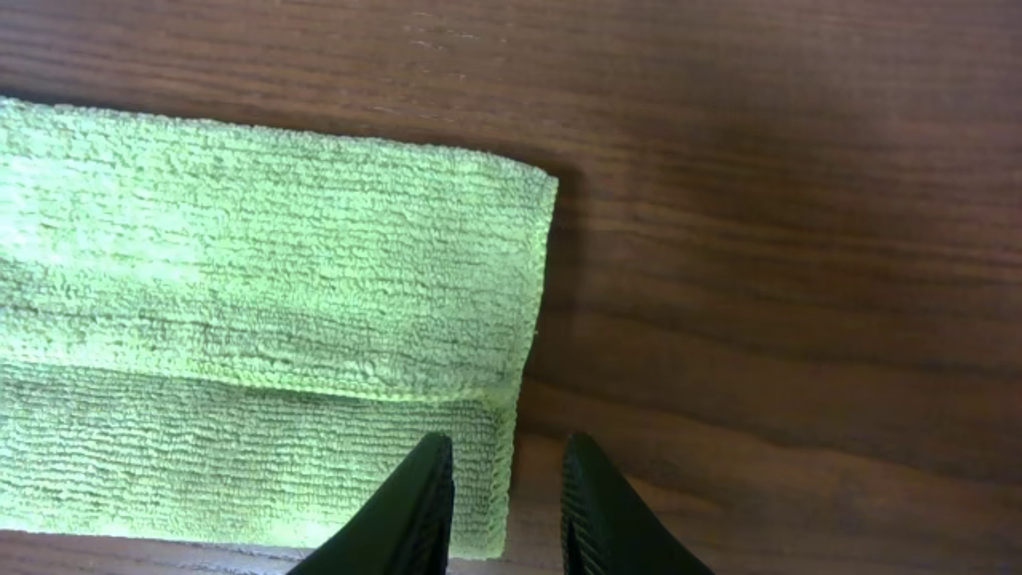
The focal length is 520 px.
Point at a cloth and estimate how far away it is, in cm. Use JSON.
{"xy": [272, 281], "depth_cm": 12.6}
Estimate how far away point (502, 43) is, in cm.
18.1
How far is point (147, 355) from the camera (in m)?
0.12
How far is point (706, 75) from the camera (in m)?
0.18
